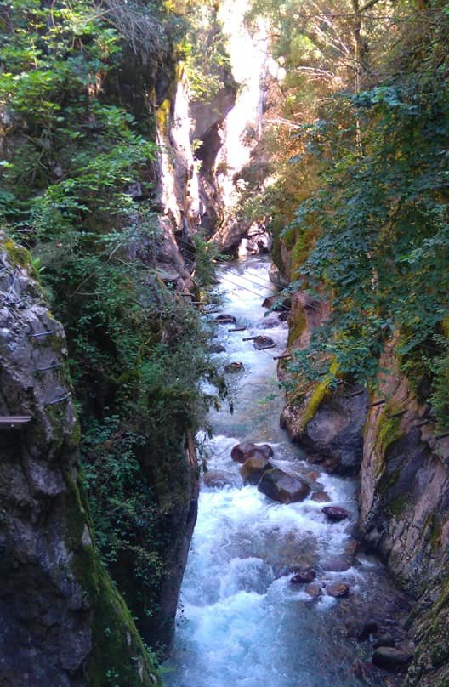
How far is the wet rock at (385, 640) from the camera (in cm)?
791.4
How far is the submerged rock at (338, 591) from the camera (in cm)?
907.8
